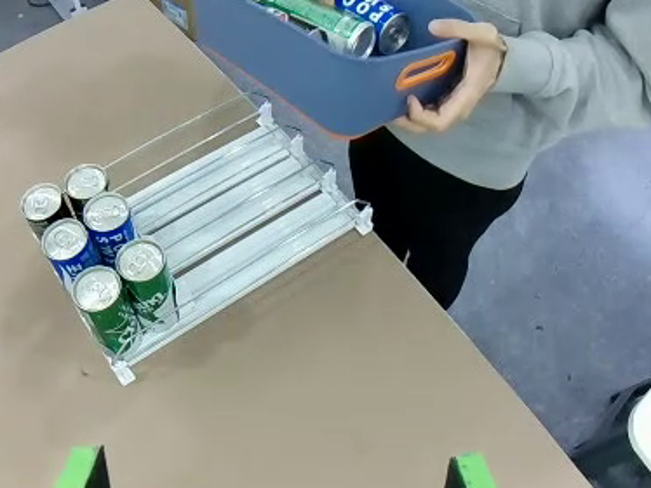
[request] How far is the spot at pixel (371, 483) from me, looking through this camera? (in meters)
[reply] Roughly 0.660 meters.
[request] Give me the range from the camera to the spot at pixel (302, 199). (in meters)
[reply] I'd estimate 0.843 meters.
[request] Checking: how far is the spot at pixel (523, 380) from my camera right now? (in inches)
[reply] It's about 66.7 inches away.
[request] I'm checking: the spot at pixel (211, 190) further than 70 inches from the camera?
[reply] Nope
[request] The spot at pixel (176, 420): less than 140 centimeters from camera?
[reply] Yep
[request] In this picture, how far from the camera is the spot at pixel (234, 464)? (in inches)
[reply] I'd estimate 25.9 inches.
